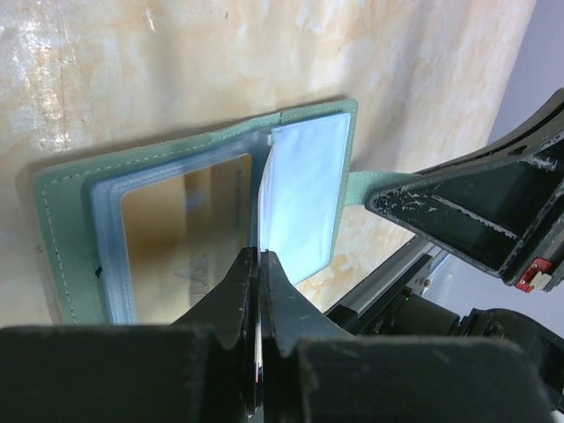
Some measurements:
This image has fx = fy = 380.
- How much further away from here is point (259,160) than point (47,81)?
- 2.9 inches
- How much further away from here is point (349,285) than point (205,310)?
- 9.1 inches
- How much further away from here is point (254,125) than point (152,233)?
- 0.9 inches
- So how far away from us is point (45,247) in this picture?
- 4.1 inches
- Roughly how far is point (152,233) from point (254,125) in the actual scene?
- 2.3 inches
